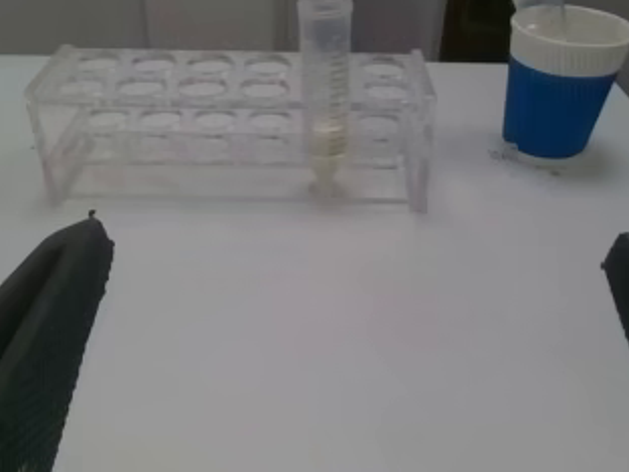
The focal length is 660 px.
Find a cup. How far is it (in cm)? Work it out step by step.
Pixel: (571, 39)
Opposite edges: (562, 158), (576, 7)
Apparent span = √((576 - 562)² + (158 - 7)²) = 152 px
Physical span ≈ 10.0 cm
Distance from the camera = focal length · physical span / apparent span = 660 · 10.0 / 152 = 43.4 cm
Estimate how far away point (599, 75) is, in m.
0.411
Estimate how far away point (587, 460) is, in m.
0.274
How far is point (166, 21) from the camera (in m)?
1.295
